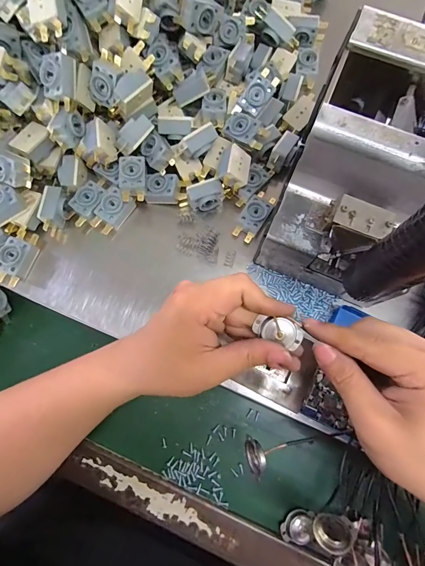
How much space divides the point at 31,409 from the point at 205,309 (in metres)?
0.178

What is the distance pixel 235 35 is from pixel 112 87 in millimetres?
161

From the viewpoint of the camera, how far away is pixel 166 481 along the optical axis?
31.5 centimetres

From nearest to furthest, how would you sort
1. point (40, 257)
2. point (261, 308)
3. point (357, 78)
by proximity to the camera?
point (261, 308), point (357, 78), point (40, 257)

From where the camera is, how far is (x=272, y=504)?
0.311m

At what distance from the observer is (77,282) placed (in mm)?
339

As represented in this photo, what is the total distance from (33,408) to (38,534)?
0.171 metres

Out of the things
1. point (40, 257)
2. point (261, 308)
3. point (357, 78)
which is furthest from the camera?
point (40, 257)

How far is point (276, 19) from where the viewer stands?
0.366m

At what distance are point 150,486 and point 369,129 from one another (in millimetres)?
356

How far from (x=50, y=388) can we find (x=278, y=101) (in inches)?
14.71

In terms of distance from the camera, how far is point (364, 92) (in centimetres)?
28.8

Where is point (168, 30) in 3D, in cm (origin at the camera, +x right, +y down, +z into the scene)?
(-4.9, -27.9, 35.7)

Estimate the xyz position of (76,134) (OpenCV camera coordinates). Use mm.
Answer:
(-140, -153, 334)

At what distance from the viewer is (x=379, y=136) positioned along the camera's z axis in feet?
0.717

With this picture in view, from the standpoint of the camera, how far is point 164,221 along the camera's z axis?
0.365m

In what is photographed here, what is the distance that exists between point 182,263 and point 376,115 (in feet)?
0.745

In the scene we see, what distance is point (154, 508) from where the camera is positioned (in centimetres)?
30.8

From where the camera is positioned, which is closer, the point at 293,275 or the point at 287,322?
the point at 287,322

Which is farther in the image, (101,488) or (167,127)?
(167,127)

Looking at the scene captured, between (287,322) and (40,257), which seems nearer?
(287,322)

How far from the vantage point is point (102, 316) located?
0.329 meters

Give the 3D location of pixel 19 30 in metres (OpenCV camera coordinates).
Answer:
(-0.189, -0.247, 0.317)
